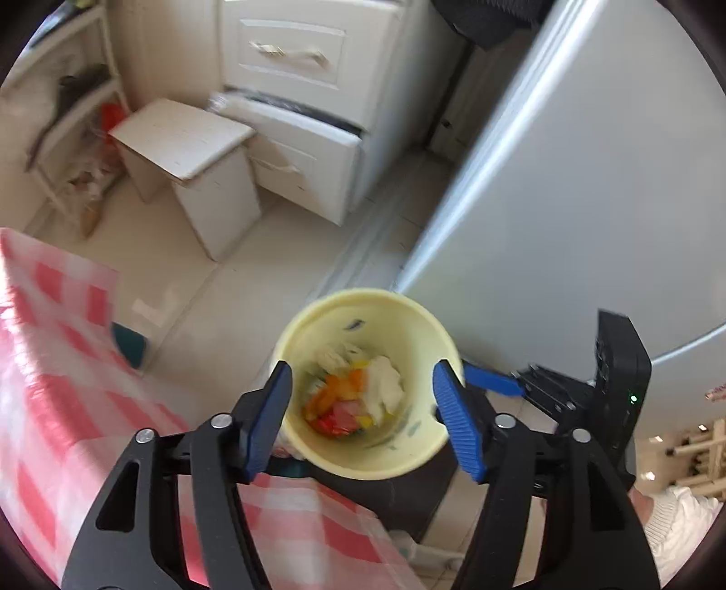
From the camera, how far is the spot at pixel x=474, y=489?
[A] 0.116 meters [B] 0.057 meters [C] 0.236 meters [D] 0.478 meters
[D] 0.478 meters
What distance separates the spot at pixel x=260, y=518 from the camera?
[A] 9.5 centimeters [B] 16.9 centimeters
[B] 16.9 centimeters
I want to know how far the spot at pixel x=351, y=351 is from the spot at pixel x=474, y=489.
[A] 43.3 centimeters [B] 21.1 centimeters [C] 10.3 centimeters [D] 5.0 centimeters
[A] 43.3 centimeters
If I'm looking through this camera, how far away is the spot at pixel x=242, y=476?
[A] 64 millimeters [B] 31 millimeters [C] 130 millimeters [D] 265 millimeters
[A] 64 millimeters
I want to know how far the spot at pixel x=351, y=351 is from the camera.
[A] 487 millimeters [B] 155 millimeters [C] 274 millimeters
[A] 487 millimeters
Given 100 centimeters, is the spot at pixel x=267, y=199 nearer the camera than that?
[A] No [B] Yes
[B] Yes
